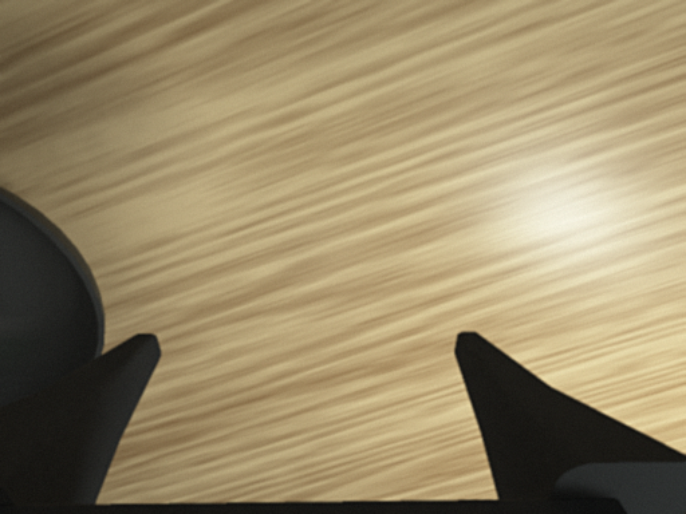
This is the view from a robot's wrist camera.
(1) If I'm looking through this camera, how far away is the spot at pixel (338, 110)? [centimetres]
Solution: The depth is 18.6 centimetres.
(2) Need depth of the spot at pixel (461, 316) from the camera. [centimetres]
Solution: Looks like 25.0 centimetres.
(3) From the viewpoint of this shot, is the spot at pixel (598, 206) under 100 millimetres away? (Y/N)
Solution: N
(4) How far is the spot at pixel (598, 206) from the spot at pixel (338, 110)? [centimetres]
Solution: Around 16.4 centimetres, point to point.
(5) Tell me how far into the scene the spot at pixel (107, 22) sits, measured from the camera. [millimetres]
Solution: About 164 millimetres from the camera.
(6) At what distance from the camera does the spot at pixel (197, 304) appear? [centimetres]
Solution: Maybe 23.4 centimetres.
